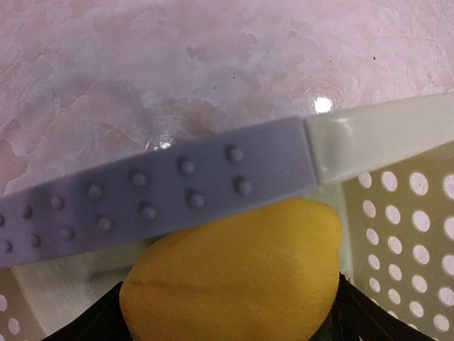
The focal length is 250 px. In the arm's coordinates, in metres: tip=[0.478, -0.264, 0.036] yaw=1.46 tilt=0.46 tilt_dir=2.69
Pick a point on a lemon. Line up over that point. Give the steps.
Lemon: at (250, 276)
Where the gripper would land: (230, 295)
Gap right in the picture: about 0.002 m
Gap up in the picture: about 0.020 m
Picture right, in the arm's axes = (cos(yaw), sin(yaw)) = (cos(1.46), sin(1.46)) = (0.111, 0.994)
Picture up, in the arm's axes = (-sin(yaw), cos(yaw)) = (-0.994, 0.111)
Move = gap right * picture right + gap up * picture up = 0.002 * (0.111, 0.994) + 0.020 * (-0.994, 0.111) = (-0.020, 0.004) m
Target = tip + move = (0.478, -0.264) + (-0.020, 0.004) = (0.458, -0.260) m
Length of the move = sqrt((-0.020)^2 + 0.004^2) = 0.02040 m
Already lined up (within 0.02 m)? 0.02040 >= 0.02, so no
